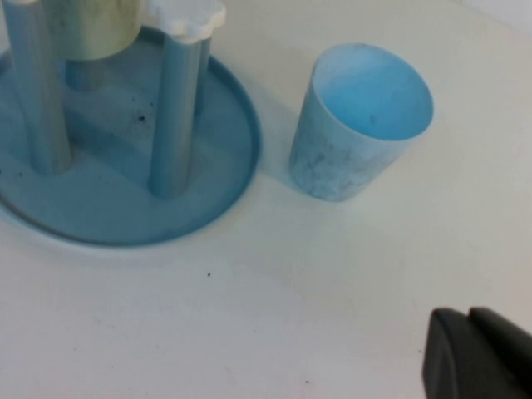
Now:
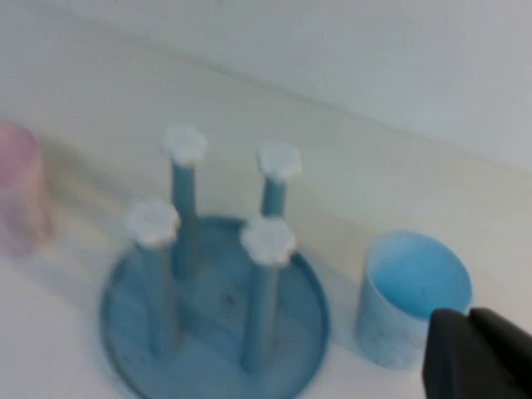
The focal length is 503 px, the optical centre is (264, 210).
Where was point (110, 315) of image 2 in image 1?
out of view
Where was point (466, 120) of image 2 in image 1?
out of view
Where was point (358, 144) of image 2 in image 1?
out of view
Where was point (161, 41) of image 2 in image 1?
out of view
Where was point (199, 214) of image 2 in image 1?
hidden
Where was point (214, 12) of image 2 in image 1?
out of view
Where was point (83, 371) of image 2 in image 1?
out of view
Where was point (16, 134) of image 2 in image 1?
out of view
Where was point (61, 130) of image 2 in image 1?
out of view
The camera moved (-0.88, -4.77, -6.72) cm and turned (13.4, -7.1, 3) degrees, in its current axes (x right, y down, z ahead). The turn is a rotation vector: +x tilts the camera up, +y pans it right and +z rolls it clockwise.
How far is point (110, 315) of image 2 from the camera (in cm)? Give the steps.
Match in image 1: out of view, so can't triangulate
Depth by eye ≈ 40.8 cm
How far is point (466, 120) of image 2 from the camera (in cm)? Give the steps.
Match in image 1: out of view, so can't triangulate
Depth by eye ≈ 59.1 cm
